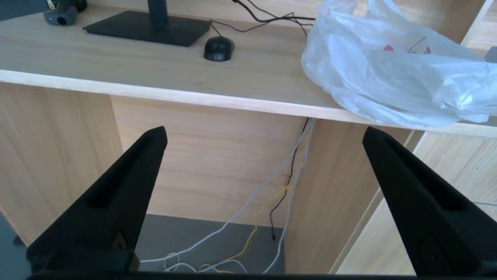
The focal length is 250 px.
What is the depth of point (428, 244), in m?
0.083
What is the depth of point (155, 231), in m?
1.196
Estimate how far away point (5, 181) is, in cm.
58.7
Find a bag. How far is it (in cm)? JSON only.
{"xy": [396, 62], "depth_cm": 26.2}
